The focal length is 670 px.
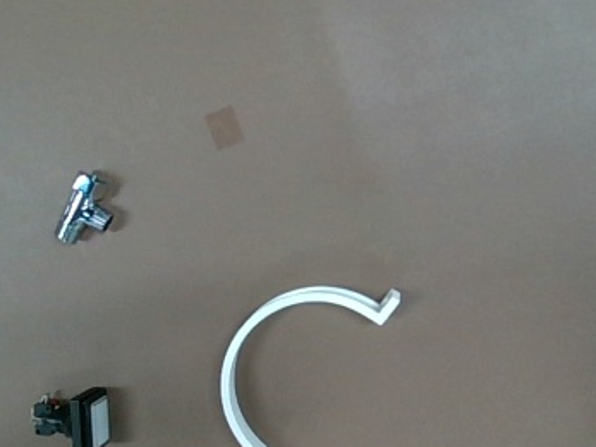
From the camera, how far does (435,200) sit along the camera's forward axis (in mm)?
530

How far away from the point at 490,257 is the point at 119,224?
303mm

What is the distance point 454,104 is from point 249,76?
0.162 metres

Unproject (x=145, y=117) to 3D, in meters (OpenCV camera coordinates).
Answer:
(-0.123, -0.084, 0.542)

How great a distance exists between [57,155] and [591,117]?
427 mm

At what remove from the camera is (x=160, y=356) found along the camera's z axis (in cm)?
55.7

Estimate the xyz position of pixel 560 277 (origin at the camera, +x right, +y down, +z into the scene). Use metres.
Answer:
(0.211, 0.044, 0.527)

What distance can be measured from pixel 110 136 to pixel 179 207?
0.079 meters

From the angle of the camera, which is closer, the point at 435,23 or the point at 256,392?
the point at 435,23

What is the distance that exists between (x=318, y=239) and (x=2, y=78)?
0.287 m

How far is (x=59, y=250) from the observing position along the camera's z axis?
556mm

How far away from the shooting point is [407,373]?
54.3cm

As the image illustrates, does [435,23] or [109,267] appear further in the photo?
[109,267]

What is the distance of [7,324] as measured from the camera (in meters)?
0.565

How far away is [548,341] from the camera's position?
53.2 centimetres

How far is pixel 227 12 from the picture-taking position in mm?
530

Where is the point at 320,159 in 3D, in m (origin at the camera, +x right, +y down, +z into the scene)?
(0.018, -0.051, 0.534)

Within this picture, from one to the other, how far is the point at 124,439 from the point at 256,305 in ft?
0.545

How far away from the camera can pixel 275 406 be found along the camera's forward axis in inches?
21.79

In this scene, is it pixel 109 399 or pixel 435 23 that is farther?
pixel 109 399

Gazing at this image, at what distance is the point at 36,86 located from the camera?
0.546 meters
